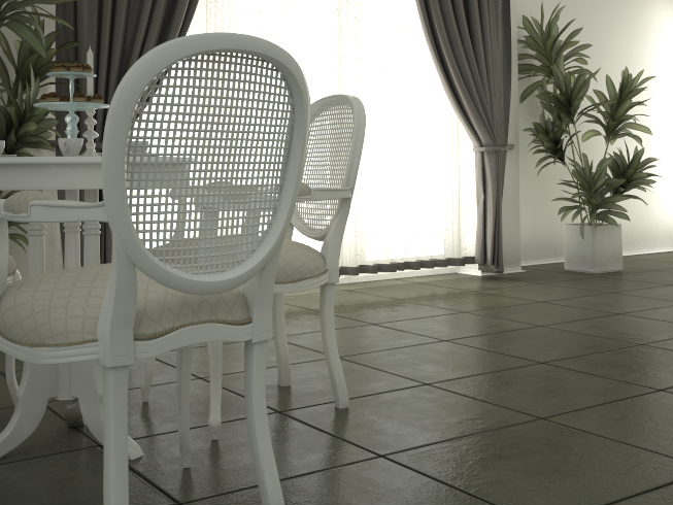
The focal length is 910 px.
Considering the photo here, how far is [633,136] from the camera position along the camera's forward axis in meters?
7.03

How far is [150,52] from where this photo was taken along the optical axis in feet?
5.53

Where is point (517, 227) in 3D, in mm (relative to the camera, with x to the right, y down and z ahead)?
(1387, -191, 6907)

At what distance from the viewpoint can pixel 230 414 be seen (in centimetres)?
305

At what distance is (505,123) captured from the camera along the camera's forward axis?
6533 millimetres

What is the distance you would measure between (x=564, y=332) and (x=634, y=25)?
4.61 metres

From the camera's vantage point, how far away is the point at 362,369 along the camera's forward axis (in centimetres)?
367

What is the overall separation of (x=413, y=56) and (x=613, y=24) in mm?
2590

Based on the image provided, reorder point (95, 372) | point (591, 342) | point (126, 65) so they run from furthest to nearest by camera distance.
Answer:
1. point (126, 65)
2. point (591, 342)
3. point (95, 372)

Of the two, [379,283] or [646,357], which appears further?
[379,283]

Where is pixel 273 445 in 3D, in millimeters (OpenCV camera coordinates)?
(-177, 548, 2701)

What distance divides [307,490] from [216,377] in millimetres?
570

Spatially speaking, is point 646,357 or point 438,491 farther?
point 646,357

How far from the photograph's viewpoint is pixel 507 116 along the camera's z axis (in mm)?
6528

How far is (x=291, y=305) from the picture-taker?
5.42 meters

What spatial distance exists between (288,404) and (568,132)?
15.1 feet

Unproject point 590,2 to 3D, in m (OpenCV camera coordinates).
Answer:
(2.20, -2.16, 7.62)

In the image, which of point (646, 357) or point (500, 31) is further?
point (500, 31)

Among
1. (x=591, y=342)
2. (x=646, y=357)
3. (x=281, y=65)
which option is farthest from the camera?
(x=591, y=342)

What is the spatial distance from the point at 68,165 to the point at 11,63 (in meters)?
2.51

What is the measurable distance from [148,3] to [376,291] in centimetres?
231

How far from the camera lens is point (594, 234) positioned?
669 cm

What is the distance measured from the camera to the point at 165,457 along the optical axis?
8.62ft
